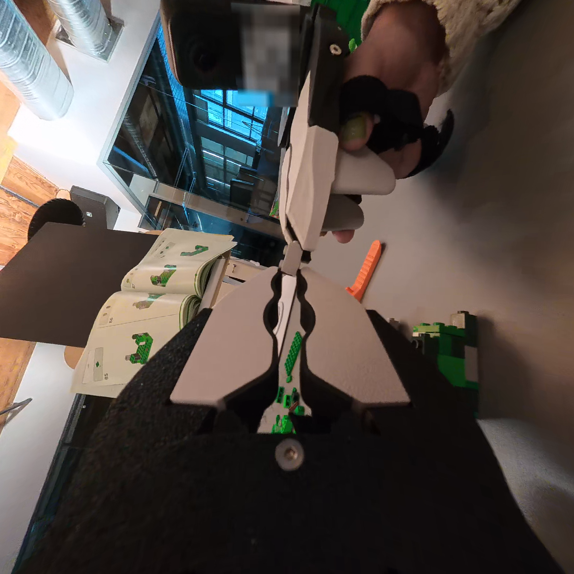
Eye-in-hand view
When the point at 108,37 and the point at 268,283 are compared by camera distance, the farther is the point at 108,37.
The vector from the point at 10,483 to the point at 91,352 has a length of 183.2in.
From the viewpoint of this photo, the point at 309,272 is 4.8in away.
